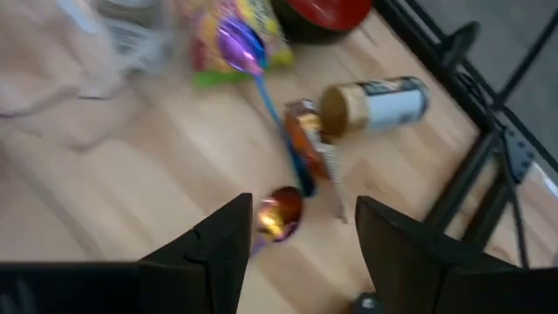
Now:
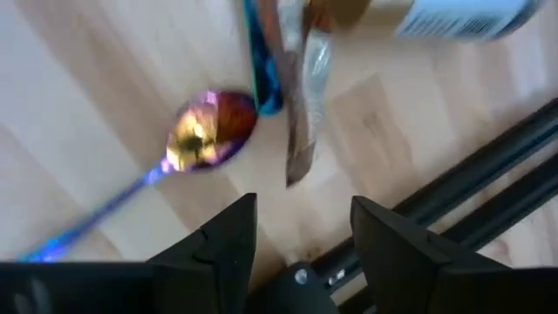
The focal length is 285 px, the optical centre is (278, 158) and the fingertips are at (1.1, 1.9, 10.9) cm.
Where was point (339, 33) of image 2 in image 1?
[336, 142]
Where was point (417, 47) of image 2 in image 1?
[379, 136]
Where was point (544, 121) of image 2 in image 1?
[473, 157]
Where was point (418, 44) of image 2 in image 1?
[379, 134]
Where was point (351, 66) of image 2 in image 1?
[348, 157]
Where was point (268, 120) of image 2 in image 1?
[310, 202]
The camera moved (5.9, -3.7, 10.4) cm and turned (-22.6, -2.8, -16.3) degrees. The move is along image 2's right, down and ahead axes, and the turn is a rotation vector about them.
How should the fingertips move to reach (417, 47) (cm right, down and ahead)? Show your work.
Match in image 1: (379, 136)
Lens distortion: small
Without the rotation = (379, 136) rotated by (22.6, 2.8, 16.3) degrees = (425, 50)
Shift in x = 425 − 417 = 8 px, too small to triangulate
Depth by eye ≈ 21.3 cm
Right of the camera = (x − centre x) × depth ÷ focal length = (417 − 278) × 21.3 ÷ 285 = 10.4 cm
Down from the camera = (y − centre y) × depth ÷ focal length = (47 − 158) × 21.3 ÷ 285 = -8.3 cm
From the fingertips = (right, down, depth) − fingertips = (10.4, -8.3, 21.3) − (1.1, 1.9, 10.9) = (9.3, -10.2, 10.4) cm
If I closed now, would that point be between the fingertips? no
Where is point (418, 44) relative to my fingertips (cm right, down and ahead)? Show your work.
Match in image 1: (379, 134)
Lens distortion: small
Without the rotation = (379, 134) rotated by (22.6, 2.8, 16.3) degrees = (426, 47)
Shift in x = 426 − 418 = 8 px, too small to triangulate
Depth by eye ≈ 21.3 cm
Right of the camera ≈ 10.6 cm
Down from the camera ≈ -8.6 cm
From the fingertips = (right, down, depth) − fingertips = (10.6, -8.6, 21.3) − (1.1, 1.9, 10.9) = (9.5, -10.5, 10.4) cm
If I closed now, would that point be between the fingertips? no
